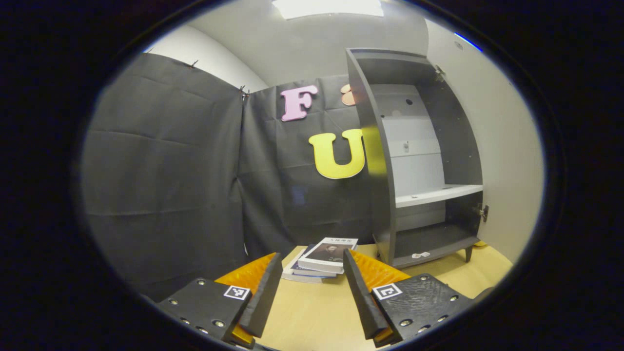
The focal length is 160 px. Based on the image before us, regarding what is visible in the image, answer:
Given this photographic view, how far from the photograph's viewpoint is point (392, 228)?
0.336 meters

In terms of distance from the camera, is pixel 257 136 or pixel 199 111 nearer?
pixel 199 111

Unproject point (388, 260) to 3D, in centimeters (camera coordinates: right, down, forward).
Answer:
(21.6, 25.8, 33.3)

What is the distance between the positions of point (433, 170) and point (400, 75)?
20.86 inches

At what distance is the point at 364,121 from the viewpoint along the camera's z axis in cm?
52.2

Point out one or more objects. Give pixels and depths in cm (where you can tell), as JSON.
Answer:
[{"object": "table", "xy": [312, 312]}, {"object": "cabinet", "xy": [385, 195], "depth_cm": 38.4}]

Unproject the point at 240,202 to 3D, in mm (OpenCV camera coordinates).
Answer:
(-454, 179, 940)

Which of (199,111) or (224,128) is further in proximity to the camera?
(224,128)

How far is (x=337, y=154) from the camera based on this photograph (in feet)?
2.943

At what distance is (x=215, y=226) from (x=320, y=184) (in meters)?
0.673

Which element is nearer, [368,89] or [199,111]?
[368,89]

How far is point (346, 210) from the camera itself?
2.797 ft

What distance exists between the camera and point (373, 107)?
348mm

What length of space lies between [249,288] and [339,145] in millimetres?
910

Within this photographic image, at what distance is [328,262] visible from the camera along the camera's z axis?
46.5 centimetres

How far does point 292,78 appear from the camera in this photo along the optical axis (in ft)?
6.948

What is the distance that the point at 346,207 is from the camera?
854 mm

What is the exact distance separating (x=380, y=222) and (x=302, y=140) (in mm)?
713
